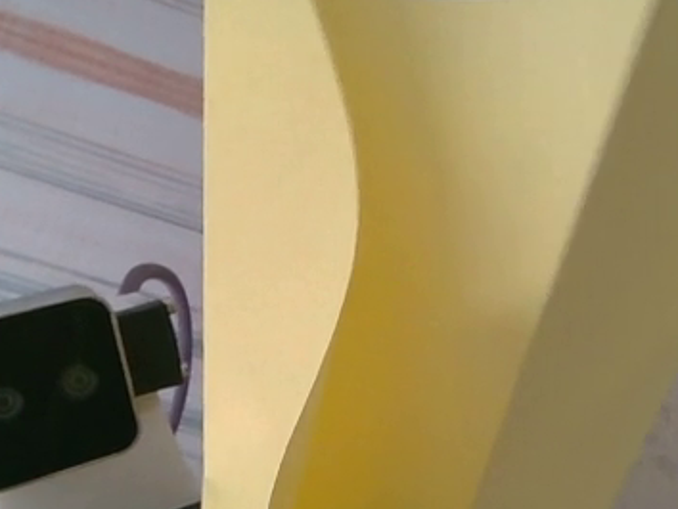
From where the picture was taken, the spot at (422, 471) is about 11.0 cm away.
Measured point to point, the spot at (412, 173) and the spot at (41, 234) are 63.5 cm apart.
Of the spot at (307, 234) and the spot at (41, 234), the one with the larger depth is the spot at (41, 234).
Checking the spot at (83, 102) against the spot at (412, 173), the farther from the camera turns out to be the spot at (83, 102).
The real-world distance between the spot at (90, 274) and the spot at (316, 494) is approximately 61.6 cm.
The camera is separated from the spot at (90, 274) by 68.6 cm.
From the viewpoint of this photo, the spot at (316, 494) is 11.4 cm away.
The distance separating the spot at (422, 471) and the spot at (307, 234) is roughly 3.9 cm.
